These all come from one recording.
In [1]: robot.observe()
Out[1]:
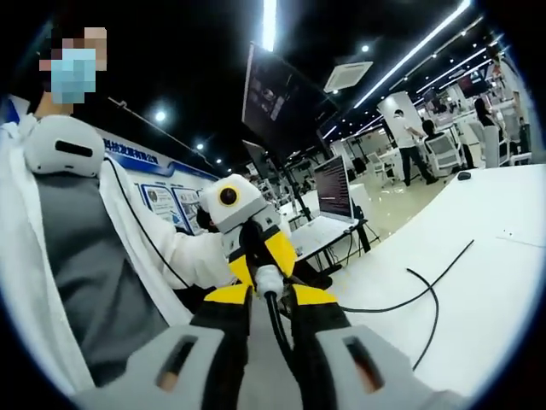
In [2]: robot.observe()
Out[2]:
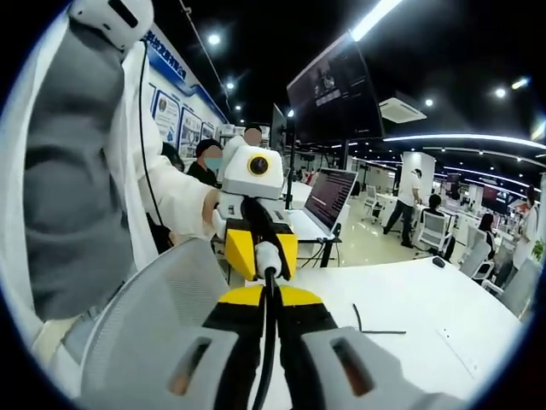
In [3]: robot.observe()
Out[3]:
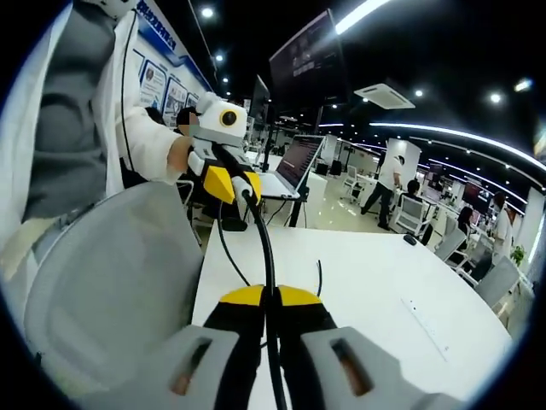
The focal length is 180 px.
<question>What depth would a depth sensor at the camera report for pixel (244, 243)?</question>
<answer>0.57 metres</answer>
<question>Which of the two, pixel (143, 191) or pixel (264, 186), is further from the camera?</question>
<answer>pixel (264, 186)</answer>
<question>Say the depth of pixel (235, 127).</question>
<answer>0.25 metres</answer>
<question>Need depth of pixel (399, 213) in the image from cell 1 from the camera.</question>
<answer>2.31 metres</answer>
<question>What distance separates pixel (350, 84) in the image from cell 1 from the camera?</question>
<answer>2.93 metres</answer>
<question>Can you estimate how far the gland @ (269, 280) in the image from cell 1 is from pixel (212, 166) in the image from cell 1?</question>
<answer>4.88 metres</answer>
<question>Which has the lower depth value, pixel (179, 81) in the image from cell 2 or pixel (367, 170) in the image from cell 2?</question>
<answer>pixel (179, 81) in the image from cell 2</answer>
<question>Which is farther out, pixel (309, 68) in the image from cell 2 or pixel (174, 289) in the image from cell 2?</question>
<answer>pixel (309, 68) in the image from cell 2</answer>
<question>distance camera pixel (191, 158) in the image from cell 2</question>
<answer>2.85 metres</answer>
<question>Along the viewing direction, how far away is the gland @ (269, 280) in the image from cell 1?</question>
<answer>0.12 metres</answer>
